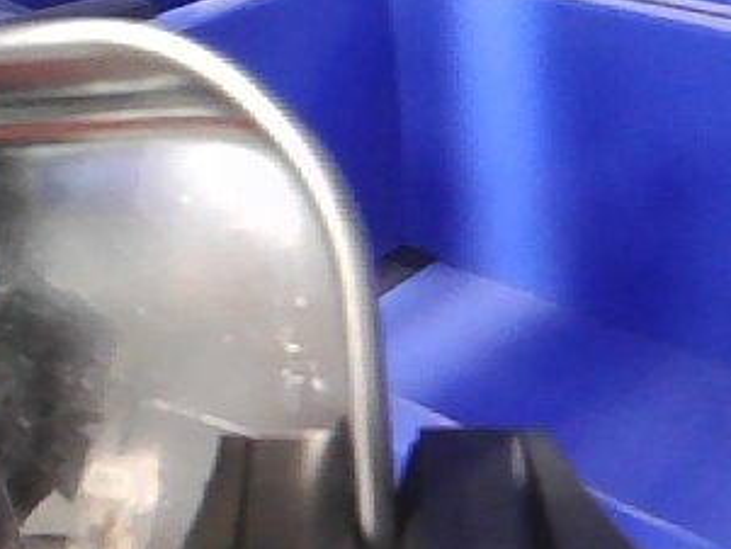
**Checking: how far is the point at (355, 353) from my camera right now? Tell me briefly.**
About 5.0 in from the camera.

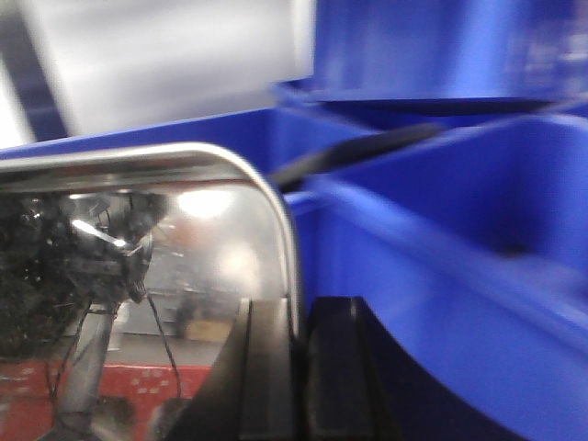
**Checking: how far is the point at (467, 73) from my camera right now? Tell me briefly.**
About 22.4 in from the camera.

